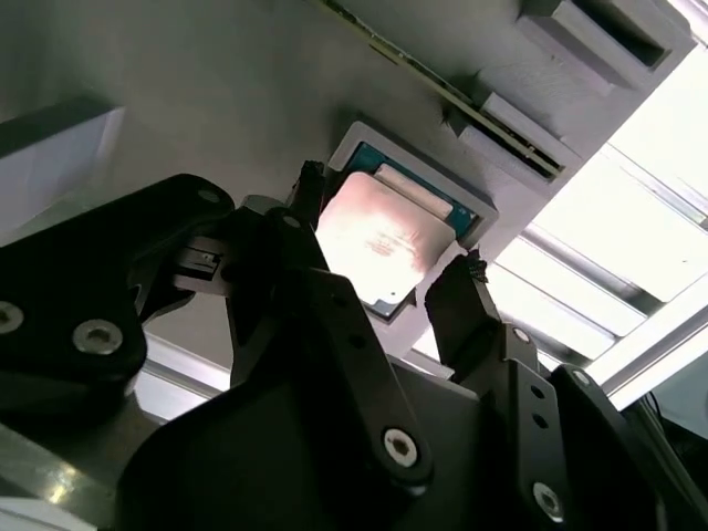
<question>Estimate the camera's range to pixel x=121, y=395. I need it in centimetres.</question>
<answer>6.2</answer>
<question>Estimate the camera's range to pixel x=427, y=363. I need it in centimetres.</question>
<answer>20.9</answer>
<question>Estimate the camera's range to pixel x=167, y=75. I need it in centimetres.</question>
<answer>14.1</answer>
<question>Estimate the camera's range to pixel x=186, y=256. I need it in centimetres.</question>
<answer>9.7</answer>
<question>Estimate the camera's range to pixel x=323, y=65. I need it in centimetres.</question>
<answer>13.7</answer>
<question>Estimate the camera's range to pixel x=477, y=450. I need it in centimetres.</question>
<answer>7.7</answer>
